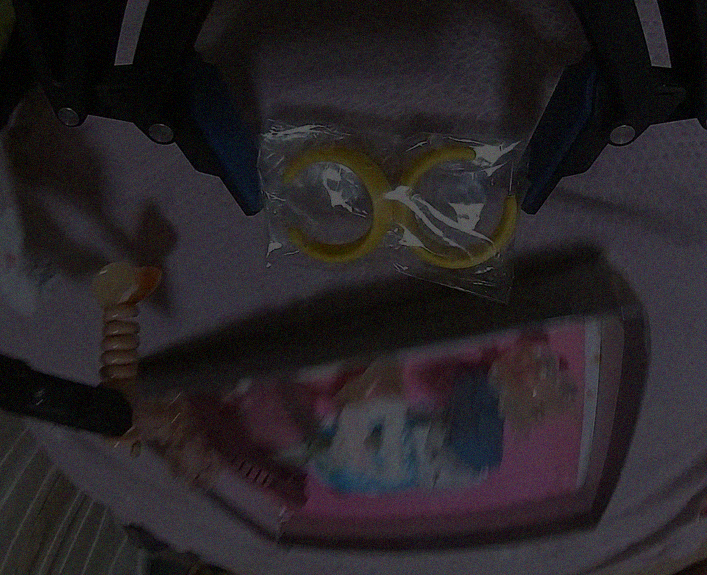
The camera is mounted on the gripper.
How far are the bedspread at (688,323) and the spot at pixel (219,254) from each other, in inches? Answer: 9.2 inches
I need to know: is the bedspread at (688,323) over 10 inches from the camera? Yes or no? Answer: no
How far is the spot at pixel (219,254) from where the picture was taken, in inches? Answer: 6.4 inches
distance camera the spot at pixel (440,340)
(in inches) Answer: 4.7 inches
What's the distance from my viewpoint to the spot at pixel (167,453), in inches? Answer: 8.5 inches
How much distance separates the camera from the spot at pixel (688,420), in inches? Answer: 6.1 inches
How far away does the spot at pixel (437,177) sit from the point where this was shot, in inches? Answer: 3.9 inches
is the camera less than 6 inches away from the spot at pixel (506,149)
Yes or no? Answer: yes
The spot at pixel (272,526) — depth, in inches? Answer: 11.9 inches
